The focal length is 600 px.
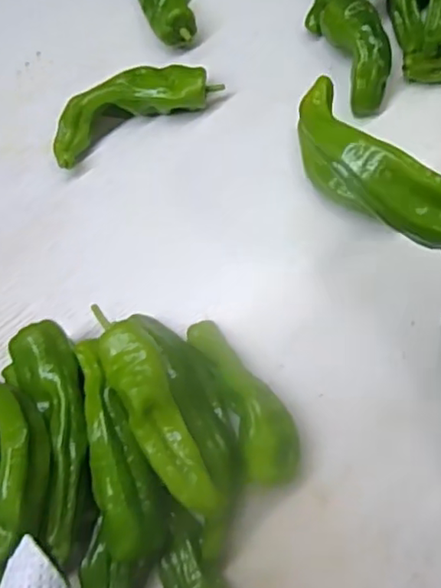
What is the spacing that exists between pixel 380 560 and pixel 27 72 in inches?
21.02

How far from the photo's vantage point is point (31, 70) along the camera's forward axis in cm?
59.3

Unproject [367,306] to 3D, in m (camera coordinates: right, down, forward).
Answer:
(0.122, 0.010, 0.480)

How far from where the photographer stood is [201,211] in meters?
0.535

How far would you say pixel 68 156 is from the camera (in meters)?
0.537

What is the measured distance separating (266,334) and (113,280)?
0.146 meters

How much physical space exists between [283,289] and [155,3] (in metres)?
0.291

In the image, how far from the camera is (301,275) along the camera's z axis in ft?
1.639

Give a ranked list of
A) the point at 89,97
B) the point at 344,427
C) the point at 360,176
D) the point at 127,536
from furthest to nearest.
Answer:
the point at 89,97, the point at 344,427, the point at 127,536, the point at 360,176

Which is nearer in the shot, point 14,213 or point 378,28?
point 378,28

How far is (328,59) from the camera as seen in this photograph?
1.749 ft

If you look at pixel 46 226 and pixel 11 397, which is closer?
pixel 11 397

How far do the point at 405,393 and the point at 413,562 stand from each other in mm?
124

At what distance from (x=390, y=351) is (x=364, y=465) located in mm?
91

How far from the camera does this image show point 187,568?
1.404 ft

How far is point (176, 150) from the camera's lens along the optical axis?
547 mm

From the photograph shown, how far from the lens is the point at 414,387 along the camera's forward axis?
0.464 m

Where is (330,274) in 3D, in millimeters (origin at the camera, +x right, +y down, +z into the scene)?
(93, -17, 493)

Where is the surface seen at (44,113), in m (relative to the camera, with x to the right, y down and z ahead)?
(-0.163, -0.170, 0.577)

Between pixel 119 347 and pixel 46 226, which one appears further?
pixel 46 226

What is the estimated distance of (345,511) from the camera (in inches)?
17.55

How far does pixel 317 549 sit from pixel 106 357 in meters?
0.213

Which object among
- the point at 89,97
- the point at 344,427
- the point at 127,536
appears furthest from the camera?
the point at 89,97
